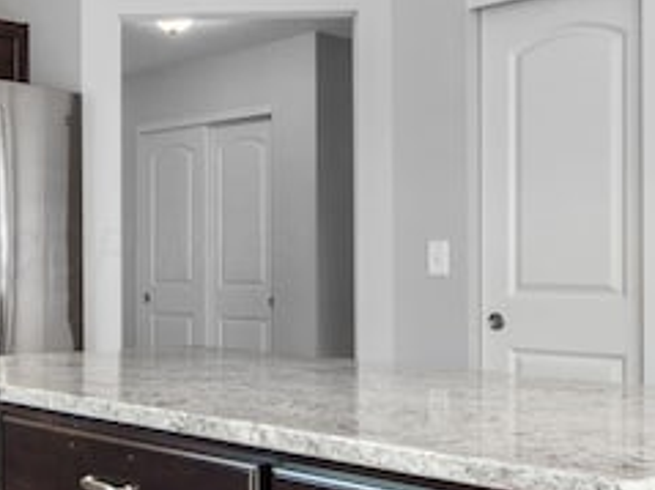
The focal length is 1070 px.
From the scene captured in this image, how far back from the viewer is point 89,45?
405 cm

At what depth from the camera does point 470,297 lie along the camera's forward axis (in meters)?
3.95

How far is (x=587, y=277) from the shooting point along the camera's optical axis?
3692 millimetres

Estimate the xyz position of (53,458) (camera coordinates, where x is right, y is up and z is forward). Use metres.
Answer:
(-0.46, -0.36, 1.77)

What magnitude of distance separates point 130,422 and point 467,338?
8.06 ft

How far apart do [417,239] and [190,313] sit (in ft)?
8.46

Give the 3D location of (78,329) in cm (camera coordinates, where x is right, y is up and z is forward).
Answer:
(-92, -32, 388)

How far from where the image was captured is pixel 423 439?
4.41 ft

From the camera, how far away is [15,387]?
1830mm

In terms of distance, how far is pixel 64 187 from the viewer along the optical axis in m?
3.83

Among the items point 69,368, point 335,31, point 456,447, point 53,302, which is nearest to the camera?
point 456,447

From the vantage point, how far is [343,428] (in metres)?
1.42

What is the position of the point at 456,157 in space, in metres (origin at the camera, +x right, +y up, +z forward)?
(0.44, 0.31, 3.98)

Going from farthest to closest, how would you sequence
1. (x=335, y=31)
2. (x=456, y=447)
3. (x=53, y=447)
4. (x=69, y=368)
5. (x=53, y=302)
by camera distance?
1. (x=335, y=31)
2. (x=53, y=302)
3. (x=69, y=368)
4. (x=53, y=447)
5. (x=456, y=447)

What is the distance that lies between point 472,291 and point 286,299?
2006 mm

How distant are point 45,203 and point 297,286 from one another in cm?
219

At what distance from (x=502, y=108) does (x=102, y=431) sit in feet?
8.24

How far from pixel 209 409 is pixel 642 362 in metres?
2.28

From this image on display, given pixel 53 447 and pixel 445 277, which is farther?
pixel 445 277

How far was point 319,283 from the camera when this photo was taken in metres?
5.68

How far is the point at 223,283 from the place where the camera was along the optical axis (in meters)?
6.20

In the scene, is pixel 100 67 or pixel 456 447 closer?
pixel 456 447

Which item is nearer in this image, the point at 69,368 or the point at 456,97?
the point at 69,368
